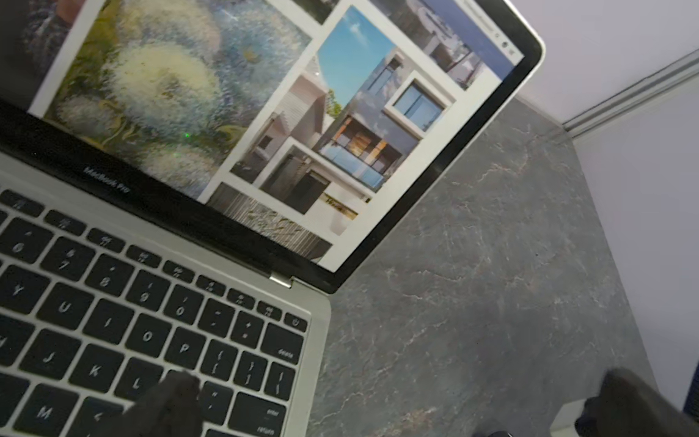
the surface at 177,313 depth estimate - 240 millimeters
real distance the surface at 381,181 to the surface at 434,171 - 33 millimeters
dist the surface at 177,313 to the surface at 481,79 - 206 millimeters
